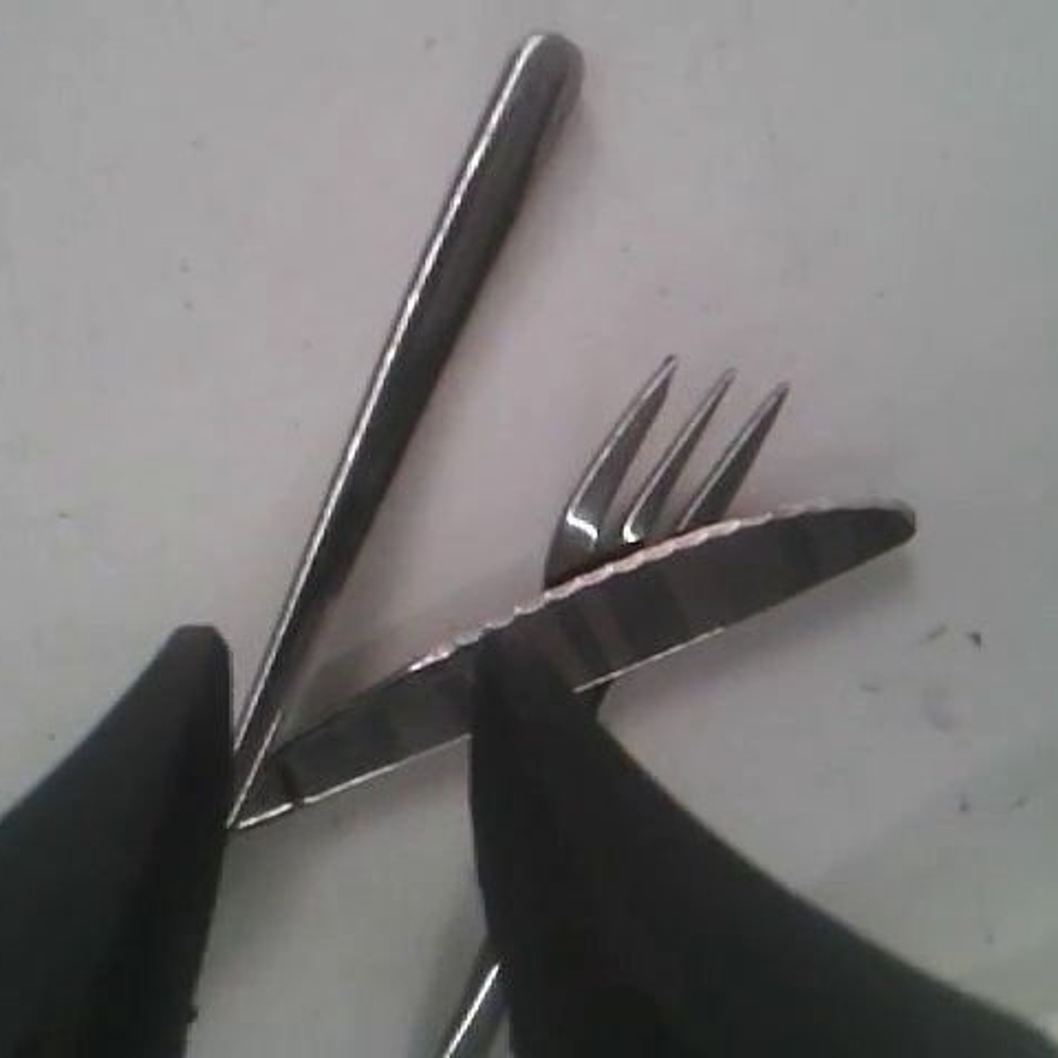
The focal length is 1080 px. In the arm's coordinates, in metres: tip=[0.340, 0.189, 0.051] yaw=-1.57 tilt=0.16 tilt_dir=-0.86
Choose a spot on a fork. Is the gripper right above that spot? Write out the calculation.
Fork: at (589, 538)
Where the gripper would land: (329, 633)
Gap right in the picture ~ 0.038 m
Gap up in the picture ~ 0.014 m
Picture right, in the arm's axes = (cos(yaw), sin(yaw)) = (cos(-1.57), sin(-1.57)) = (0.001, -1.000)
Picture up, in the arm's axes = (-sin(yaw), cos(yaw)) = (1.000, 0.001)
Move = gap right * picture right + gap up * picture up = 0.038 * (0.001, -1.000) + 0.014 * (1.000, 0.001) = (0.014, -0.038) m
Target = tip + move = (0.340, 0.189) + (0.014, -0.038) = (0.354, 0.151) m
Distance to move = sqrt(0.014**2 + (-0.038)**2) = 0.040 m
Lined up (within 0.02 m)? 0.040 >= 0.02, so no
